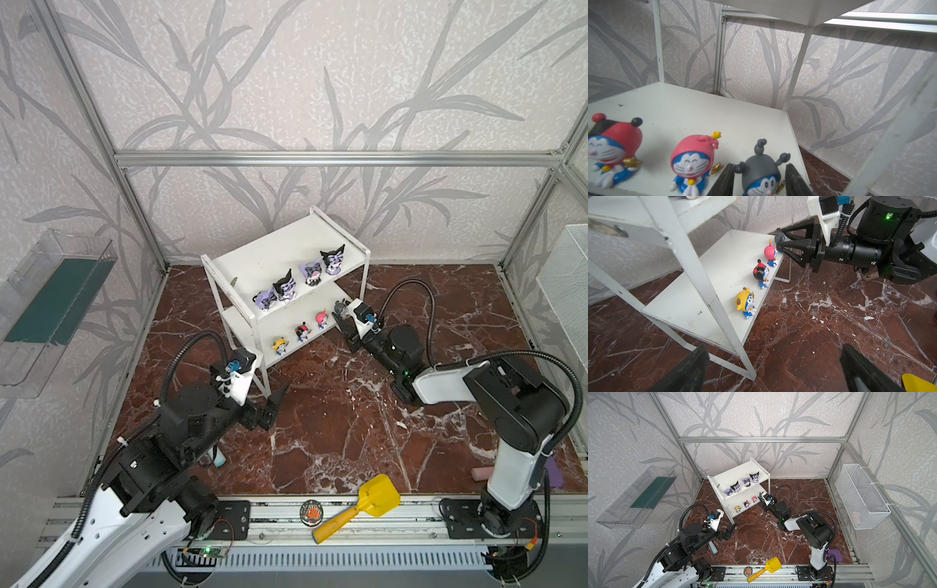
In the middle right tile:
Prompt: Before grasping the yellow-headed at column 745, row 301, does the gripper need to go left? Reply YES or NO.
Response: YES

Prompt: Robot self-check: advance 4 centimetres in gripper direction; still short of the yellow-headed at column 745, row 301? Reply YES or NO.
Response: YES

